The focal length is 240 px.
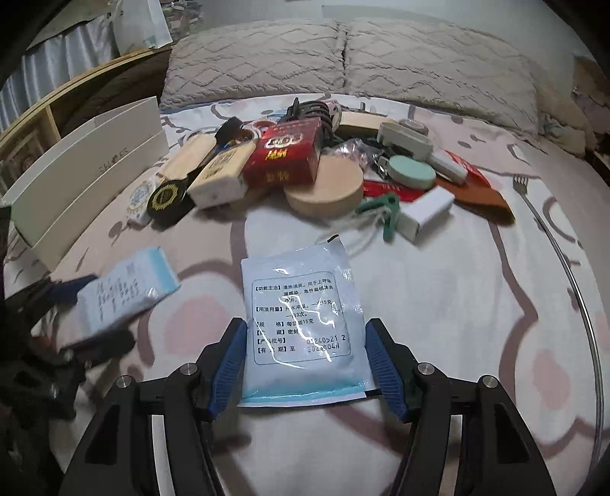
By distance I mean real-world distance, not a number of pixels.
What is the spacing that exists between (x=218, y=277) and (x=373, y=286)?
99mm

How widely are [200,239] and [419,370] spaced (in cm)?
17.4

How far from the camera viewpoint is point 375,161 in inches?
8.61

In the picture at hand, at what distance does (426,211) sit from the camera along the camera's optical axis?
6.13 inches

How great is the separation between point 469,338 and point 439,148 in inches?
9.37

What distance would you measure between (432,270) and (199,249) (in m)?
0.17

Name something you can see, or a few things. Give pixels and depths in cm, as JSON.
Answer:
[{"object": "red box", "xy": [288, 153], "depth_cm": 16.9}]

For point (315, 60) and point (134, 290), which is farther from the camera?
point (315, 60)

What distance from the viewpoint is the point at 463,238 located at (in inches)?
6.30

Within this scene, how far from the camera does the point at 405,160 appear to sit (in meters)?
0.21

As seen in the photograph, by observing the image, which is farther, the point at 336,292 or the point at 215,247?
the point at 215,247

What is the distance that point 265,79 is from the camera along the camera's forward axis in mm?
530

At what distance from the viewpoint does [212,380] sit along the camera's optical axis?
0.07 m

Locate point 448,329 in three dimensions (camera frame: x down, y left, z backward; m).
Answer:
(0.038, -0.082, -0.115)

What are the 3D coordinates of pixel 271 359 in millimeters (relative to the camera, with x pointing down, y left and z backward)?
(46, 17, -107)

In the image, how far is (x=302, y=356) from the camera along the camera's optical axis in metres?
0.11

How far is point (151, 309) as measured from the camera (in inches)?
5.33
